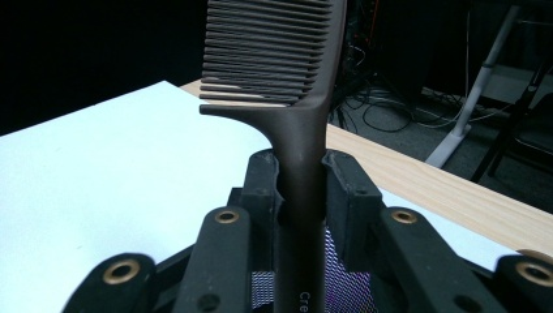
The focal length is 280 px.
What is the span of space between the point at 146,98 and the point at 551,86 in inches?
57.16

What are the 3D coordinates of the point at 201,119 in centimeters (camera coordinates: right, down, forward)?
(-10.3, -5.3, 39.6)

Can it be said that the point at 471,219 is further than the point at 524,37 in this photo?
No

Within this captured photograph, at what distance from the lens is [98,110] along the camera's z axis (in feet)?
1.363

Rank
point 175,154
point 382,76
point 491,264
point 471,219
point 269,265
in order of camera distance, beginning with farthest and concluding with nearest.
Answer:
point 382,76
point 175,154
point 471,219
point 491,264
point 269,265

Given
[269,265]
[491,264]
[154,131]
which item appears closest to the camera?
[269,265]

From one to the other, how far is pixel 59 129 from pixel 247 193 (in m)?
0.411

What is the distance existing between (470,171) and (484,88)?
38.3cm

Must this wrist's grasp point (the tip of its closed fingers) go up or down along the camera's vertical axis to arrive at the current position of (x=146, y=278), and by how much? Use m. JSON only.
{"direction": "down", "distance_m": 0.017}

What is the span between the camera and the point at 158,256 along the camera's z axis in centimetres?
22.8

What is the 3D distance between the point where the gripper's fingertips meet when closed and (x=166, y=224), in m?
0.185

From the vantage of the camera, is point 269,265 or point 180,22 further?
point 180,22

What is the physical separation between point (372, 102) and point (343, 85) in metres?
0.228

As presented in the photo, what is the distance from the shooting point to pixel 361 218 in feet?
0.251

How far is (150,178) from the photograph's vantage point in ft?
0.990

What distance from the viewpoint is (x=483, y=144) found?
4.750 feet

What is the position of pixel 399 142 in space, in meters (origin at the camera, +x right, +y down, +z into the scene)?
(0.647, -0.074, 1.468)

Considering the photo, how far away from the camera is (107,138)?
1.178ft

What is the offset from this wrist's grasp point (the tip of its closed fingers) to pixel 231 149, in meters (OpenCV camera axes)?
(-0.062, -0.017, 0.229)

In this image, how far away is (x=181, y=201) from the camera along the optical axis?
276 mm

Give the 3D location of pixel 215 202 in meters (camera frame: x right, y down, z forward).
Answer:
(-0.057, 0.044, 0.273)

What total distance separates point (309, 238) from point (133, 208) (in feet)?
0.741

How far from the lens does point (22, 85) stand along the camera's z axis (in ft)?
1.623

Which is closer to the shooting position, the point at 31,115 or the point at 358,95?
the point at 31,115

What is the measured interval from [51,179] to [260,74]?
12.27 inches

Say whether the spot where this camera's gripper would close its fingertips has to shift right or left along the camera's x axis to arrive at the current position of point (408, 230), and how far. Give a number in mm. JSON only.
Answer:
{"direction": "right", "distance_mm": 22}

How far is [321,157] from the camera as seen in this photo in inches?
3.99
